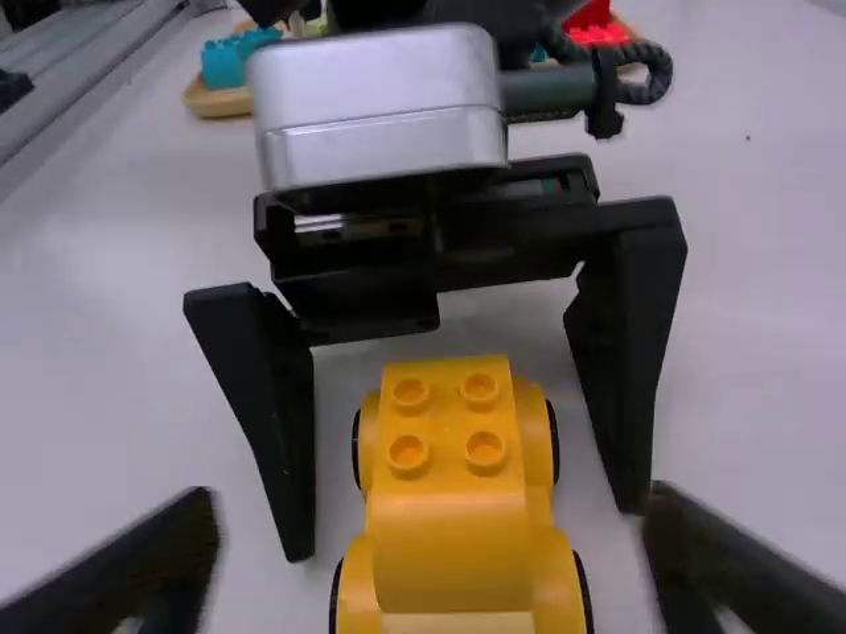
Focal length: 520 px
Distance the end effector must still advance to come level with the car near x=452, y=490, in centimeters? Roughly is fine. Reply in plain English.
The fingertips would come level with the car near x=452, y=490 after a forward move of 1 centimeter.

